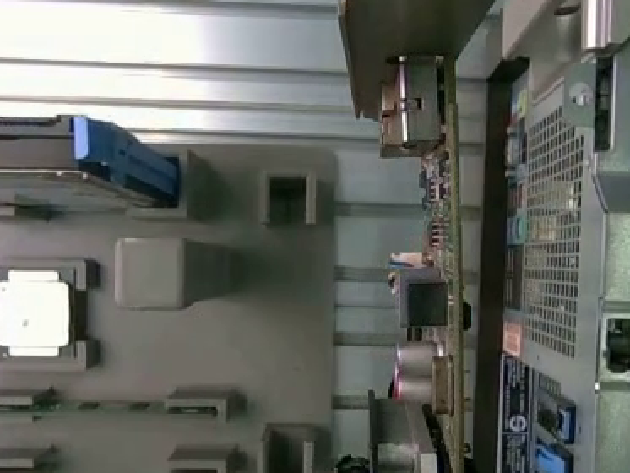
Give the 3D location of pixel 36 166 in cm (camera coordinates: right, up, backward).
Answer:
(-10.4, 2.6, -26.2)

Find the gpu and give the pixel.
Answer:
(431,281)

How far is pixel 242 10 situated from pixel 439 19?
0.331 meters

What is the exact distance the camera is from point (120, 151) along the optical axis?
282mm

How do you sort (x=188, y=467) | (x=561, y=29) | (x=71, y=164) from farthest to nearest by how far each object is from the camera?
(x=188, y=467)
(x=561, y=29)
(x=71, y=164)

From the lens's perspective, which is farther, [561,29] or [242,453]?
[242,453]

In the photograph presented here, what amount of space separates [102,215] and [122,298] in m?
0.155

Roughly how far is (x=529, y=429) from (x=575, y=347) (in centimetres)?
14.2

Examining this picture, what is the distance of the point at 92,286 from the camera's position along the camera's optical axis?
15.97 inches

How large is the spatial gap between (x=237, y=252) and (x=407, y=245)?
4.06 inches

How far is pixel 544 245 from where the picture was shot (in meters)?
0.312

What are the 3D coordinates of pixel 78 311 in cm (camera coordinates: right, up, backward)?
(-13.8, -4.5, -40.2)

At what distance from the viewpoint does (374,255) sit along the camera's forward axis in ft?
1.332

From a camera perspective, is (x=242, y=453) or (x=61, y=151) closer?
(x=61, y=151)

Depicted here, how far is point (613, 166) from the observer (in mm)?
250

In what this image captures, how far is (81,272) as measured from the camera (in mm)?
400

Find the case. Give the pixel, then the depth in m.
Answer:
(563, 210), 0.284 m

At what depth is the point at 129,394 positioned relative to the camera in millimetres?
407

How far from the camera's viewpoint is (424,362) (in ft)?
0.457
